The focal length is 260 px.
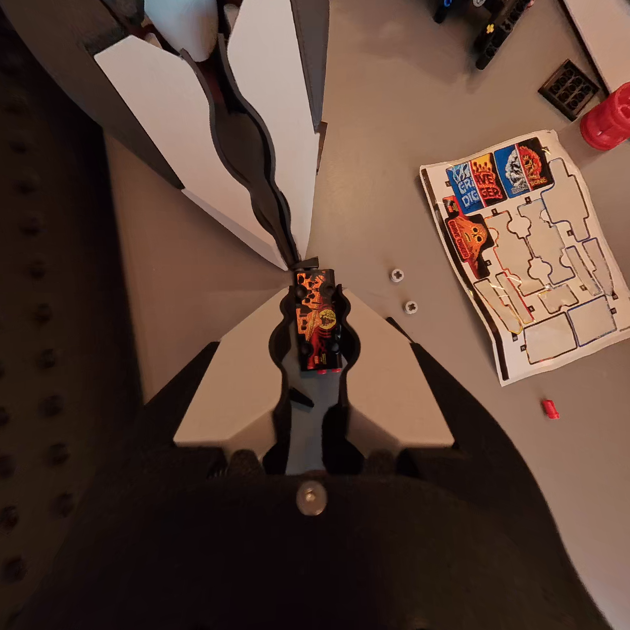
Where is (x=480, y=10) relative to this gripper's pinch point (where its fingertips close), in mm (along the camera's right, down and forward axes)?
(115, -198, 32)

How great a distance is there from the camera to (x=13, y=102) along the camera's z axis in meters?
0.134

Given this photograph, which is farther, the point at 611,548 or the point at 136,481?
the point at 611,548

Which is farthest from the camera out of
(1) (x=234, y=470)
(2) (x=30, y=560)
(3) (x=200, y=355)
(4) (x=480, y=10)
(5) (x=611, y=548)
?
(4) (x=480, y=10)

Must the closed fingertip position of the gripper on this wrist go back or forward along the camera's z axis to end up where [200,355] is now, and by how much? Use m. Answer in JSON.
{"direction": "back", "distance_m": 0.065}

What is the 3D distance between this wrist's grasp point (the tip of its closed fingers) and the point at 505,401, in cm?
13.2

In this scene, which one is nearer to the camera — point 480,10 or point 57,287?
point 57,287

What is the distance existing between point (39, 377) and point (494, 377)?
239mm

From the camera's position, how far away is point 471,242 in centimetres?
16.7

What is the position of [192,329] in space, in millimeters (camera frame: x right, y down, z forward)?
(-69, 8, 150)

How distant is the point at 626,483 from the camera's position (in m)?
0.158

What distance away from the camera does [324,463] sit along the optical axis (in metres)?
0.147

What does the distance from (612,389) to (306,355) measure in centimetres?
19.1

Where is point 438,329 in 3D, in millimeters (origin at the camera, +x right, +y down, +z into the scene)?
(75, 9, 160)

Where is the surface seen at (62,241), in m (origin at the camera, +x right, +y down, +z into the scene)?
(-0.125, -0.036, 0.131)

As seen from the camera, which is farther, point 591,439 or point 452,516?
point 591,439

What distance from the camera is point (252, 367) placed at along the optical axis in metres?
0.083

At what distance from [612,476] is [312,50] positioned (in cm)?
26.9

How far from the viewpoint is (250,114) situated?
10.1 centimetres

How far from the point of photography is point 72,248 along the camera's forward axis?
0.434 feet

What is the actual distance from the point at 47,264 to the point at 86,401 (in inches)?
2.71

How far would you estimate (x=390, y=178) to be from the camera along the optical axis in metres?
0.168

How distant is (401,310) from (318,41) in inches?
4.96

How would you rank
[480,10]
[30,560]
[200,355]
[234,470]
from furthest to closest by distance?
[480,10], [30,560], [200,355], [234,470]

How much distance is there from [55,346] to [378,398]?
0.149m

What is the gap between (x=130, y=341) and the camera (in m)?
0.144

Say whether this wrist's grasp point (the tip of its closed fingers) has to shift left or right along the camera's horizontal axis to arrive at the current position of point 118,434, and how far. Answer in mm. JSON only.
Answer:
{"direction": "left", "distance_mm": 96}
